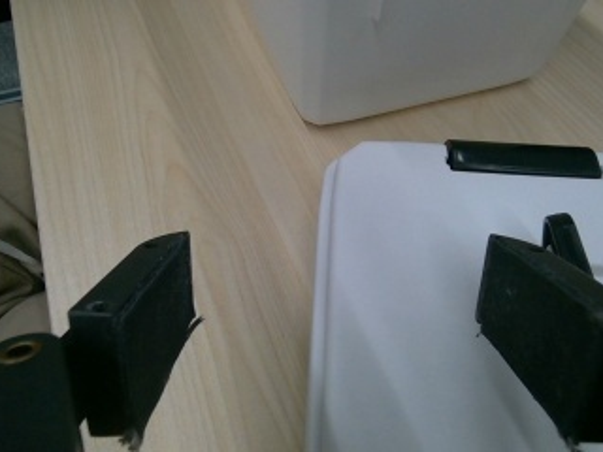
**what is distance of the spot at (406, 117) to the camera
Measure in inches.**
around 9.5 inches

**what is distance of the black latch seen at (522, 159) to the camera
Measure in inches.**
around 7.3 inches

**what is distance of the spot at (302, 420) to the camera
Measure in inches.**
around 6.2 inches

**what is distance of the spot at (581, 225) to the camera
Measure in inches.**
around 6.7 inches

**what is distance of the spot at (502, 100) to the camera
Measure in inches.**
around 9.9 inches

